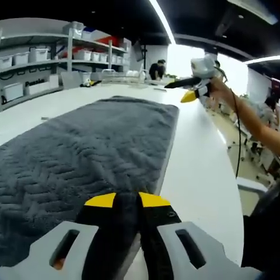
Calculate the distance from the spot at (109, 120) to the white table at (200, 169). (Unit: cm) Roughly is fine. 23 cm
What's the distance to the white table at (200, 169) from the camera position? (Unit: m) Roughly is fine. 0.17 m
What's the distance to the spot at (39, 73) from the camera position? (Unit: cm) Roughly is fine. 170 cm
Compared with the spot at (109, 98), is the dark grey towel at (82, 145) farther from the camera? No
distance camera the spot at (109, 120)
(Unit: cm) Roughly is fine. 30 cm
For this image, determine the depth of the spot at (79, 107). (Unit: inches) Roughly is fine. 16 in
